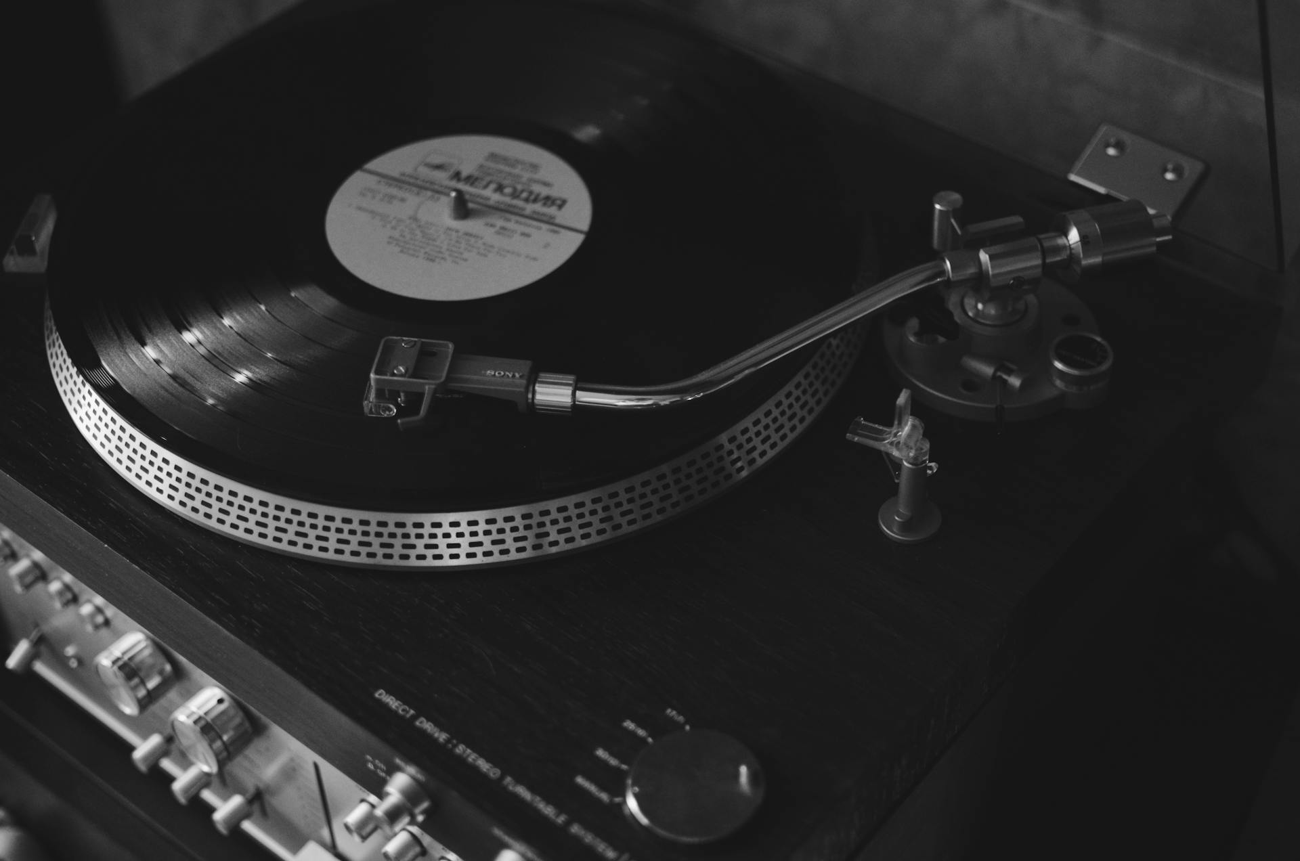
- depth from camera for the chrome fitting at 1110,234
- I'd say 87.5 centimetres.
